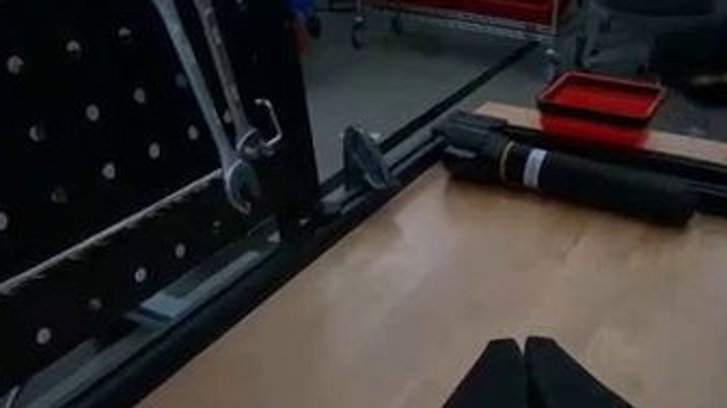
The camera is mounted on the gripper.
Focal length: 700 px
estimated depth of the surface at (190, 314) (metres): 0.449
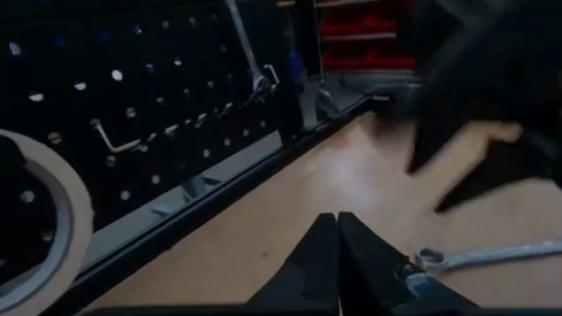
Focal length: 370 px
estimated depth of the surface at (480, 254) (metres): 0.256
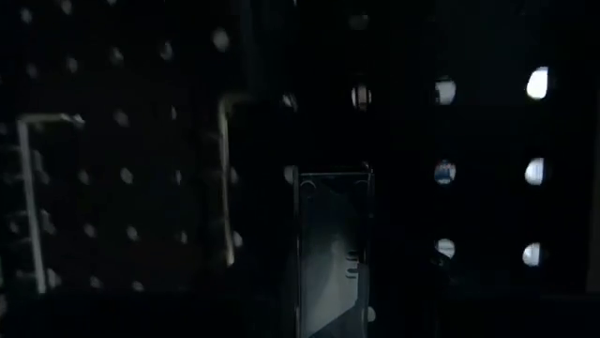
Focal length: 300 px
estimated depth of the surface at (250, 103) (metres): 0.142
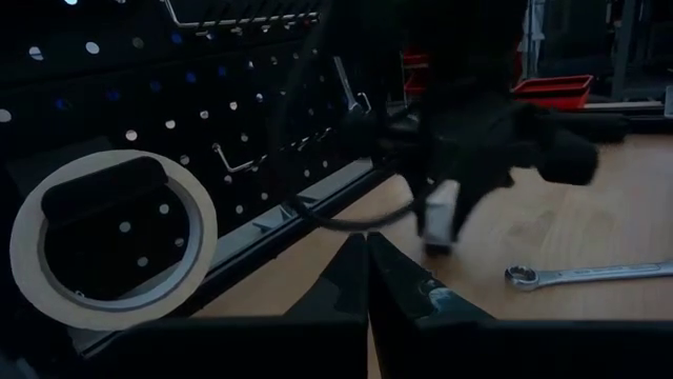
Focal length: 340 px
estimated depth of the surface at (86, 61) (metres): 0.238
